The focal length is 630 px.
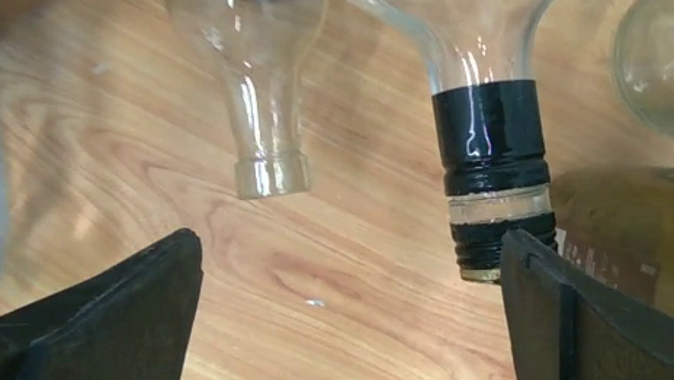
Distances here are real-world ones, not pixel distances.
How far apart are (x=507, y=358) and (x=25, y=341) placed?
28.2 centimetres

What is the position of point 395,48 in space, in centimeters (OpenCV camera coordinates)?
(3.1, -7.4, 32.1)

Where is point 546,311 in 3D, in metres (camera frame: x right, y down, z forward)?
(0.036, 0.021, 0.107)

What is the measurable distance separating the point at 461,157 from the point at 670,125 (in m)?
0.172

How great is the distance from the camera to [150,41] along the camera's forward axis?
12.88 inches

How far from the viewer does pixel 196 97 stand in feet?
1.073

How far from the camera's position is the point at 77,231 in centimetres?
33.3

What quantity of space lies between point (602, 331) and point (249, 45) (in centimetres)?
19.2

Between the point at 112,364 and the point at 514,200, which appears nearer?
the point at 112,364

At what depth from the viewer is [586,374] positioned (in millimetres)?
89

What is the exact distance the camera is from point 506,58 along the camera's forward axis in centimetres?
16.4

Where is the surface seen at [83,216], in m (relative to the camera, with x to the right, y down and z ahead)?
(-0.131, 0.014, 0.333)

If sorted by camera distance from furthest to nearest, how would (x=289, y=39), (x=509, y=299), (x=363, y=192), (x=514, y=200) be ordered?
(x=363, y=192), (x=289, y=39), (x=514, y=200), (x=509, y=299)

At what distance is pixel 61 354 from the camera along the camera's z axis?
86mm

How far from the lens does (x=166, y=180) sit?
0.330 m

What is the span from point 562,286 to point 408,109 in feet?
0.745

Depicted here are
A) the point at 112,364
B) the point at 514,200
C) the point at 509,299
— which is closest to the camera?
the point at 112,364

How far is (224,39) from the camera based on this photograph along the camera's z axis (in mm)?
249

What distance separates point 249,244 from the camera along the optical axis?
1.079 feet

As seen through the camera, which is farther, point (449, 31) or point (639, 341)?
point (449, 31)

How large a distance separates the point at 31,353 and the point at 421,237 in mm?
258

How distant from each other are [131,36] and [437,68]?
0.697 feet

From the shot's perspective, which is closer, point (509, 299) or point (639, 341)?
point (639, 341)
